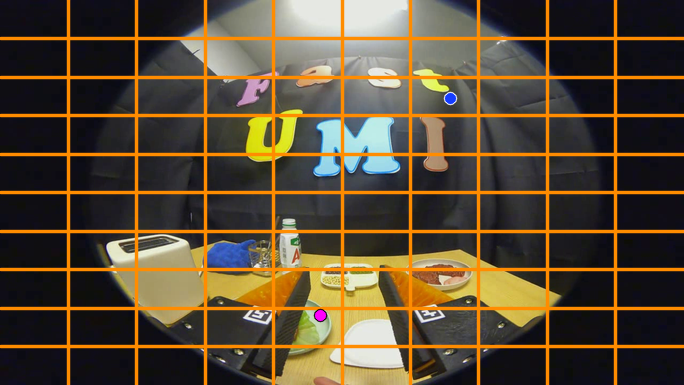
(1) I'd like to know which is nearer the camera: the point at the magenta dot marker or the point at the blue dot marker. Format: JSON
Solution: {"answer": "point at the magenta dot marker"}
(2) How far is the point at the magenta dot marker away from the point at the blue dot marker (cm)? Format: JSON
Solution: {"answer_cm": 116.9}
